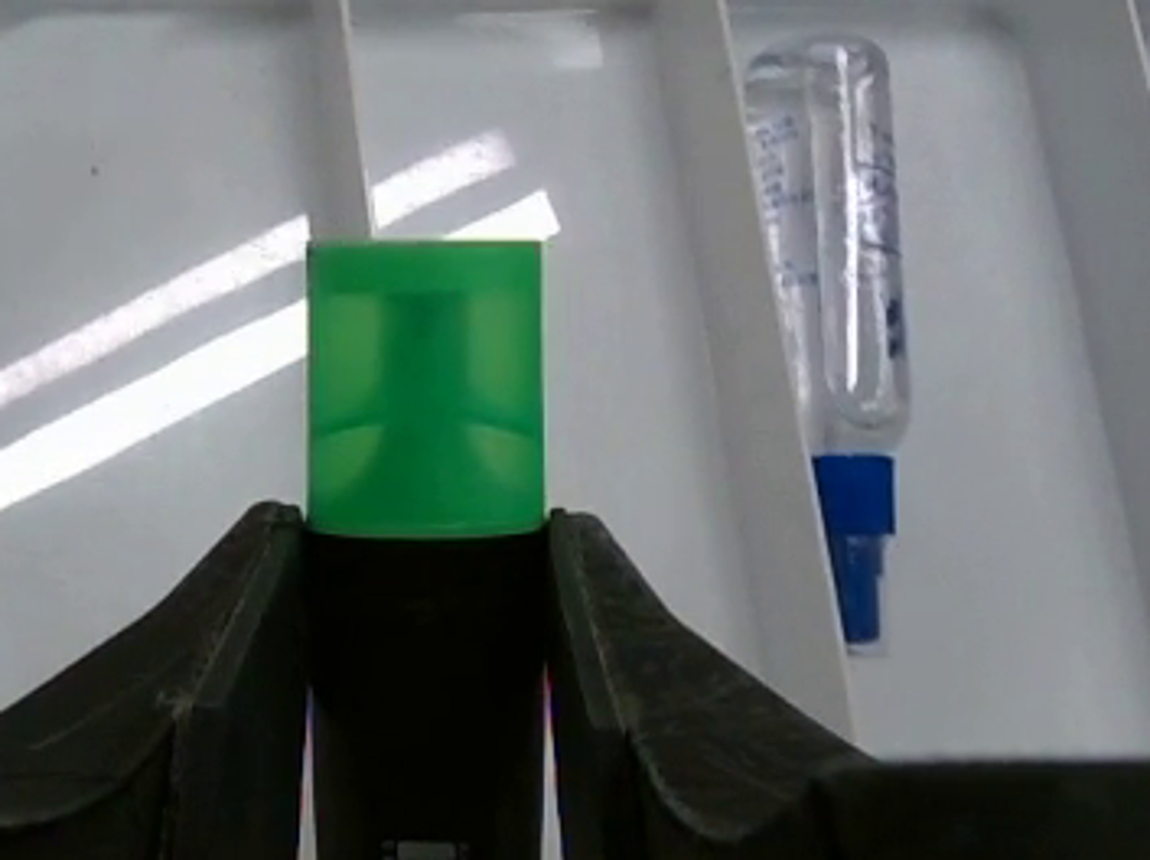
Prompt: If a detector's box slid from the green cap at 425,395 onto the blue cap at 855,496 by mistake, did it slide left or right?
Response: right

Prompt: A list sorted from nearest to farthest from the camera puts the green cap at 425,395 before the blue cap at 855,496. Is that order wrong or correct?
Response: correct

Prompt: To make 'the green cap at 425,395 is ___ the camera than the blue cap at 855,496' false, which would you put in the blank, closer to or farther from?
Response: farther from

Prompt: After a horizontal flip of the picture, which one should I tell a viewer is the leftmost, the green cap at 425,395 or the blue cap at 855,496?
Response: the blue cap

